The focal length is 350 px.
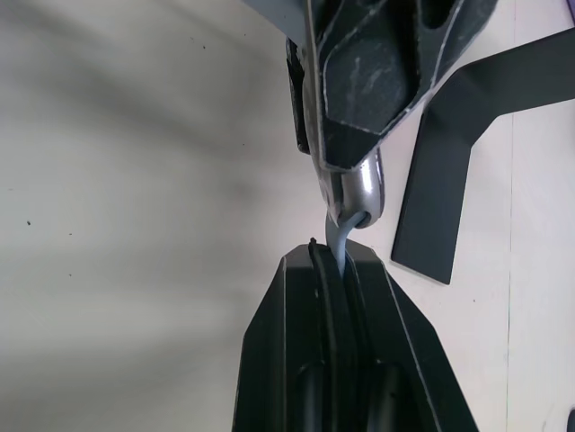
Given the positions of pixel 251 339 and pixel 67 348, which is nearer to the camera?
pixel 251 339

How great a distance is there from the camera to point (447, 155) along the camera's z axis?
21.9cm

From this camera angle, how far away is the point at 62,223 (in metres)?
0.100

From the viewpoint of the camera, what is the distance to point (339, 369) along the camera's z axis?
0.057 meters

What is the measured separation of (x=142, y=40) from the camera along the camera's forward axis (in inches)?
4.49

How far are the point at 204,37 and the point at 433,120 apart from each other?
0.478ft

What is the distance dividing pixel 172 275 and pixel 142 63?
0.230 ft

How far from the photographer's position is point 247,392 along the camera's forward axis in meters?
0.057

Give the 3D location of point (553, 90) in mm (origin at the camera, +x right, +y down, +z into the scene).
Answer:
(146, -69, 192)

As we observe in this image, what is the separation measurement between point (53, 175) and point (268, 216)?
0.071 metres

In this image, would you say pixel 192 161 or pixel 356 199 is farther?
pixel 192 161

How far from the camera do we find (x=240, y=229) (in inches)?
5.14

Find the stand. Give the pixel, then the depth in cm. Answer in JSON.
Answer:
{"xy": [466, 134], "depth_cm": 22.8}

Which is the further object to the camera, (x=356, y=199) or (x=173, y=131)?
(x=173, y=131)

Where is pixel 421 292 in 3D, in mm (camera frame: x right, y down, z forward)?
(76, 44, 200)

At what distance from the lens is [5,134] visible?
0.305 feet

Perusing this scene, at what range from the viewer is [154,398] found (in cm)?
11.0

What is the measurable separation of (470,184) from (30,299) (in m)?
0.246
